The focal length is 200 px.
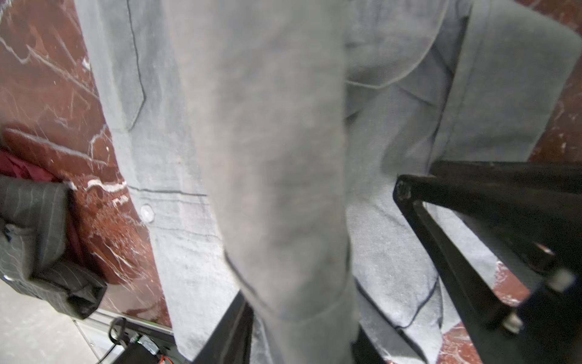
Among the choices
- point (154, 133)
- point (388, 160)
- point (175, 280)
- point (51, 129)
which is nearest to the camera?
point (388, 160)

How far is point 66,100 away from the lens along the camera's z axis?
0.739ft

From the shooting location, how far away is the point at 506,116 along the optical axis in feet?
0.328

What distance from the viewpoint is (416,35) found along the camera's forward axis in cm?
9.5

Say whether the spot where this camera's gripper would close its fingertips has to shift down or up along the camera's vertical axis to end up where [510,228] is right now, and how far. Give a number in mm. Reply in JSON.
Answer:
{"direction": "up", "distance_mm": 37}

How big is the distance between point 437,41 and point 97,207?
392 millimetres

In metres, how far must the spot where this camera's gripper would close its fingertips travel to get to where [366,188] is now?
0.080

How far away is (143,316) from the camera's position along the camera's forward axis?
348 millimetres

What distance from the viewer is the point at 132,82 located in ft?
0.518

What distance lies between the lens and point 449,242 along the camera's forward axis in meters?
0.092

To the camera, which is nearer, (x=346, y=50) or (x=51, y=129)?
(x=346, y=50)

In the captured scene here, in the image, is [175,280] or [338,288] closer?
[338,288]

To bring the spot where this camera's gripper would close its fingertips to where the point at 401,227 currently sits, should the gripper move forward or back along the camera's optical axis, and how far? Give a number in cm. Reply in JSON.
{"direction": "forward", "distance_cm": 4.2}

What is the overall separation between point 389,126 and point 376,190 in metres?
0.038

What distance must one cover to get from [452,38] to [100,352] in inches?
32.12

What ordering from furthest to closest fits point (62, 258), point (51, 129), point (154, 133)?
point (62, 258) > point (51, 129) > point (154, 133)

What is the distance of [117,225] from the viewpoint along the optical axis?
0.277 metres

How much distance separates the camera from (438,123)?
0.363 feet

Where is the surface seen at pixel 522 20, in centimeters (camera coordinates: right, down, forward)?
(9.9, -6.4, 8.7)

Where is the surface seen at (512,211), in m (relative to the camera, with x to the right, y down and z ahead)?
(0.069, 0.009, 0.063)

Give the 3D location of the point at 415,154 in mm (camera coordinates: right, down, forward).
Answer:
(73, -15, 120)

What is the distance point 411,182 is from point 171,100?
0.167 metres

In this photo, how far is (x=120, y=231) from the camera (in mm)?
279

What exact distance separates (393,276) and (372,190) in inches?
2.51

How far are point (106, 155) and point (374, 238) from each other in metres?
0.291

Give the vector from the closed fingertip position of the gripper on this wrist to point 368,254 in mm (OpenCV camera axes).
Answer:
(58, -1, 56)
